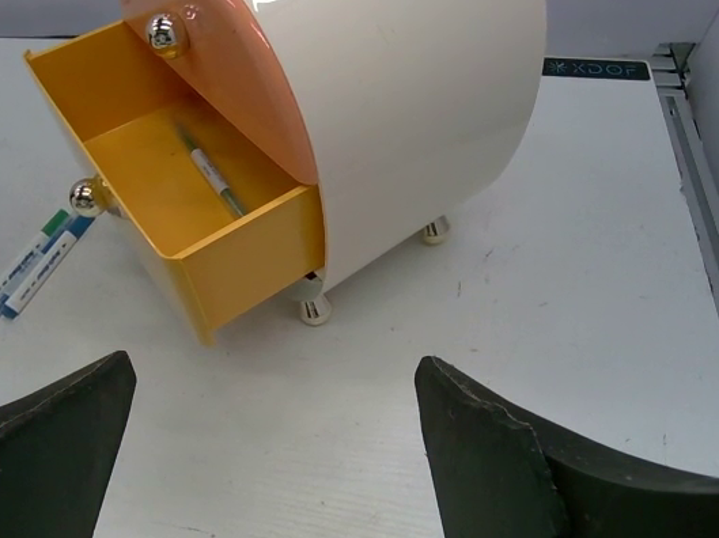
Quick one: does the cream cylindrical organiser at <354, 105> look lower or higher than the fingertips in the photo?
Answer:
In the photo, the cream cylindrical organiser at <354, 105> appears higher than the fingertips.
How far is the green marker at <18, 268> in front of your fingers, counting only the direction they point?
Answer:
The green marker at <18, 268> is 9.5 inches ahead.
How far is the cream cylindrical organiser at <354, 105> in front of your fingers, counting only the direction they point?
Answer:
The cream cylindrical organiser at <354, 105> is 5.9 inches ahead.
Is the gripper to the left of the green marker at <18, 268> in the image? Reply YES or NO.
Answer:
NO
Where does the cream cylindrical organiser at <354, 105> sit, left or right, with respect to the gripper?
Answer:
Right for the cream cylindrical organiser at <354, 105>.
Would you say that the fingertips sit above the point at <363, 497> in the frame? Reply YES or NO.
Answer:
YES.
